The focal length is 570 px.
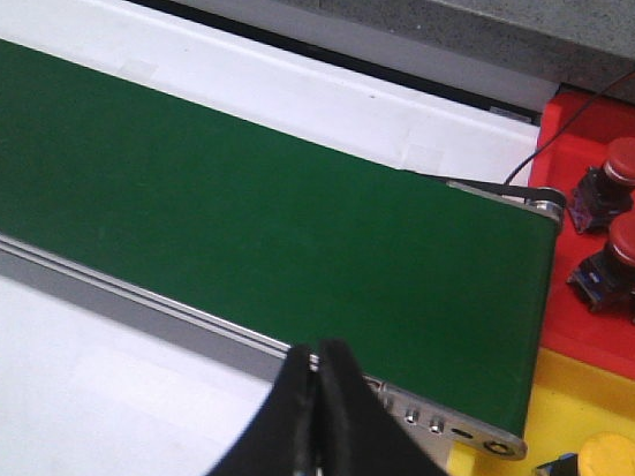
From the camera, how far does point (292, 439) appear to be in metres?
0.079

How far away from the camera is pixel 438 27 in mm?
471

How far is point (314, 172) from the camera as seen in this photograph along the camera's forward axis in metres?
0.383

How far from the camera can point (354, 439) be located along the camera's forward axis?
78 millimetres

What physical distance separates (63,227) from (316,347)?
170mm

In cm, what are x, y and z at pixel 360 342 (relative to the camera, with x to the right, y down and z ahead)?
(2.4, 5.9, 31.7)

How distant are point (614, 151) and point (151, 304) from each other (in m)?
0.328

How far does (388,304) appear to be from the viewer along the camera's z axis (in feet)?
1.089

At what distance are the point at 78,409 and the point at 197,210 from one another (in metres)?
0.143

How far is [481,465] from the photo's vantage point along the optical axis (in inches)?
13.77

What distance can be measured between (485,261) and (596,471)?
12.7 centimetres

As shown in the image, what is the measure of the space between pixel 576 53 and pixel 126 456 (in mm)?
430

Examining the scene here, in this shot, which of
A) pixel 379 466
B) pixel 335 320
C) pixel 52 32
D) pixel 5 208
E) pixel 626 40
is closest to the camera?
pixel 379 466

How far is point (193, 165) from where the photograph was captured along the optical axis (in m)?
0.380

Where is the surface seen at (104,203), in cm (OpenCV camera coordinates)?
(-13.4, -2.2, 35.8)

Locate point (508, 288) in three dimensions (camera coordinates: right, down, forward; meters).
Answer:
(0.115, 0.030, 0.343)

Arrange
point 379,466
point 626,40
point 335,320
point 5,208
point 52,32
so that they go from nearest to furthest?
point 379,466 → point 335,320 → point 5,208 → point 626,40 → point 52,32

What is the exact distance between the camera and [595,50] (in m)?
0.438

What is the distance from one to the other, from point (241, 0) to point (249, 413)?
0.383 meters

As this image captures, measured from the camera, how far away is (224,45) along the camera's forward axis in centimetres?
55.7

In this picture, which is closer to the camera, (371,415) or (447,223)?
(371,415)

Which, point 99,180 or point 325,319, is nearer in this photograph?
point 325,319

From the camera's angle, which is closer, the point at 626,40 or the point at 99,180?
the point at 99,180
